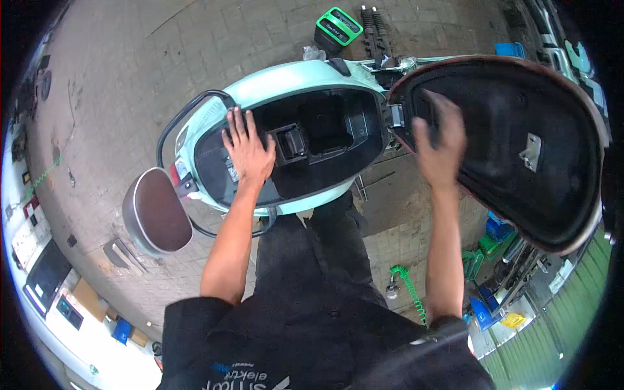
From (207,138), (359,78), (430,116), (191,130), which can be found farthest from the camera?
(359,78)

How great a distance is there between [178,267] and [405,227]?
7.508 ft

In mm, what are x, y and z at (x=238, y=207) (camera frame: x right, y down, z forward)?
(-151, 29, 401)

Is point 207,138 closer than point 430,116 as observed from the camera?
No

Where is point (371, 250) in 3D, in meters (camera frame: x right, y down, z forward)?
(0.539, 0.511, 1.689)

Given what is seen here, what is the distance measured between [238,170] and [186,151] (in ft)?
0.725

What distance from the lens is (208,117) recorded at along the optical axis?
18.18 inches

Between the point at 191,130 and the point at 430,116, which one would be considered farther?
the point at 191,130

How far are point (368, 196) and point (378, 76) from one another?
2.834 feet

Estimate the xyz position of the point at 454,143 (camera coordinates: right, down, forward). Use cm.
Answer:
(22.1, -7.6, 24.5)

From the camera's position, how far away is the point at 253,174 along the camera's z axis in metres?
0.455

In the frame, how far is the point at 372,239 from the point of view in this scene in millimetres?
1620

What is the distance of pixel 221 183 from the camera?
502mm

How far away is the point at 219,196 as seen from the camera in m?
0.525

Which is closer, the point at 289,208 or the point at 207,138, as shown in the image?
the point at 207,138

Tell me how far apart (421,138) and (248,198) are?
35.4 centimetres

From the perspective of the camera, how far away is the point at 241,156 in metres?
0.448

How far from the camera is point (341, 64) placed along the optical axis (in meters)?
0.674

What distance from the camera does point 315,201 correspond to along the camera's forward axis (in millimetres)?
631

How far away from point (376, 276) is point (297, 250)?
5.549 feet

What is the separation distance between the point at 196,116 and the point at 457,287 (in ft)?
2.510

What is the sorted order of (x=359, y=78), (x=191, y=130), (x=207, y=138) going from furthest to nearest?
1. (x=359, y=78)
2. (x=191, y=130)
3. (x=207, y=138)

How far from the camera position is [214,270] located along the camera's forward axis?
0.919ft
